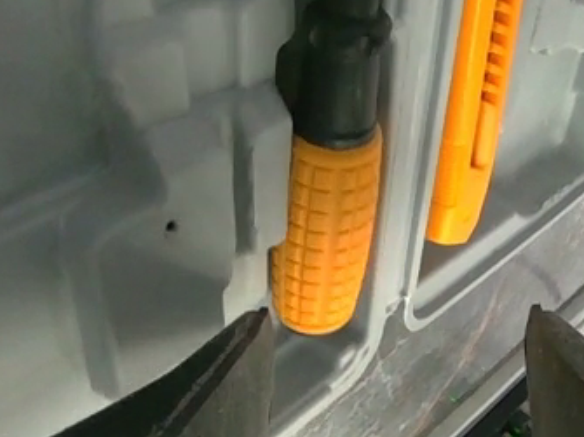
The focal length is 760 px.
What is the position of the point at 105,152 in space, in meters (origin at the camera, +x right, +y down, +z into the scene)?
(-0.028, -0.010, 0.123)

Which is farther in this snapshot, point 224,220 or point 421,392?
point 421,392

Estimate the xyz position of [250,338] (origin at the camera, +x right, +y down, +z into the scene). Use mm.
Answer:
(-6, 20, 126)

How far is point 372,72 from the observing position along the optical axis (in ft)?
0.444

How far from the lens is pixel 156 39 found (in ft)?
0.384

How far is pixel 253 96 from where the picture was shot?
5.29 inches

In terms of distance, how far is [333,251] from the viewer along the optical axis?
6.13 inches

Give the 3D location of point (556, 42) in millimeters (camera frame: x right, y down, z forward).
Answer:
(74, -50, 204)

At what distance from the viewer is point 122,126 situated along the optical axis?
0.388 feet

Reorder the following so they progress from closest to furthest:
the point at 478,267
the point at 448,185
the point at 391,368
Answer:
1. the point at 448,185
2. the point at 478,267
3. the point at 391,368

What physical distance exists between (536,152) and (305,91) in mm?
152

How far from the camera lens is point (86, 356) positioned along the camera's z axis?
14.1 centimetres

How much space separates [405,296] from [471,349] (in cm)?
14.9

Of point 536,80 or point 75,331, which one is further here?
point 536,80

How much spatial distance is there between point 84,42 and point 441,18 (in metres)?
0.071

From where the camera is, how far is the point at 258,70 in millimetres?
134

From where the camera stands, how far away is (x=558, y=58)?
0.792ft

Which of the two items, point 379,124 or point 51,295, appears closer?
point 51,295

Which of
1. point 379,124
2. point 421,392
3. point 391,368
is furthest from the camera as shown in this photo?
point 421,392

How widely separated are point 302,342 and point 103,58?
0.099 m

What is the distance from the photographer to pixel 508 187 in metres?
0.248

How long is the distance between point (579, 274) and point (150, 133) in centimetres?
34.0

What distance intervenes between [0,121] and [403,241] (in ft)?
0.326
